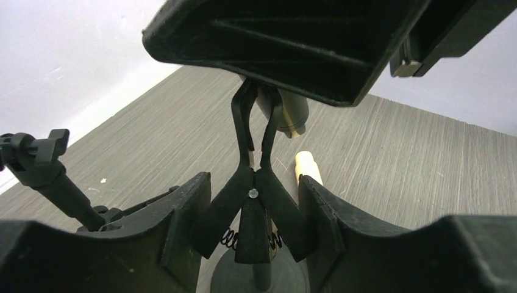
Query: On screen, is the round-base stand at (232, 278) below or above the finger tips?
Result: Below.
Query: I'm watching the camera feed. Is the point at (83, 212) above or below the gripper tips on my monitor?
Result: Below.
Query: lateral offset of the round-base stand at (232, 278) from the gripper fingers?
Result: Left: 24 millimeters.
